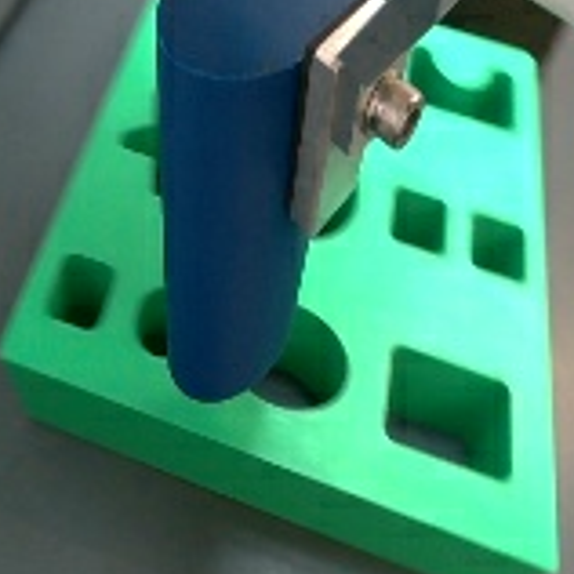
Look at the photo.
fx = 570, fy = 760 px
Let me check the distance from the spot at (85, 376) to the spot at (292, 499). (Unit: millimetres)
Approximately 97 millimetres.
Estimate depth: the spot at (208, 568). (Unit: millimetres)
Approximately 256 millimetres.
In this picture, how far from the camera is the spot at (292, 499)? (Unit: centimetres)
Approximately 25.1 centimetres.
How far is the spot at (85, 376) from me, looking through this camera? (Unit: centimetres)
Approximately 23.1 centimetres.
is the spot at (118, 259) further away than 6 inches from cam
Yep.
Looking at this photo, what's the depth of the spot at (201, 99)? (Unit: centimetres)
Approximately 11.4 centimetres.
